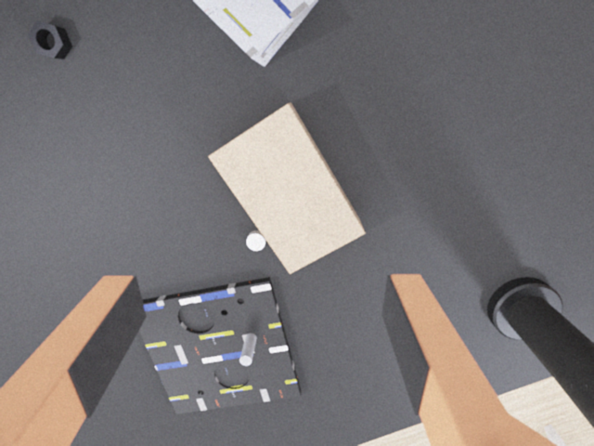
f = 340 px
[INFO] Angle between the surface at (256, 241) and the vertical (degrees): 89
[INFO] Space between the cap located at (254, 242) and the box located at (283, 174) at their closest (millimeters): 15
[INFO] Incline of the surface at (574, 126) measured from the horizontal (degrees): 0
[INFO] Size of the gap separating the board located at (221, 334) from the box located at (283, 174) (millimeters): 45
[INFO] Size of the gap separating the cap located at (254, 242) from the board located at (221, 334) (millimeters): 47
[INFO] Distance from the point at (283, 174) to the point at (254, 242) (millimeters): 115
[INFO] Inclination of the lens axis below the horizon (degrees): 70
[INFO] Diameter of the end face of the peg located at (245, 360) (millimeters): 16
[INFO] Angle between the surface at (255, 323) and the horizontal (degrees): 0
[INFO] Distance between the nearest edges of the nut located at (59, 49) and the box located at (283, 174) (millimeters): 192
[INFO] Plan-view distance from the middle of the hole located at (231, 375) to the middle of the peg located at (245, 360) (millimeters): 78
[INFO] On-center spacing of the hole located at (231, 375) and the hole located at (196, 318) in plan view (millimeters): 111
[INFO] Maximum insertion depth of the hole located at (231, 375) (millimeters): 4
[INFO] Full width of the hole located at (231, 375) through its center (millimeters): 53
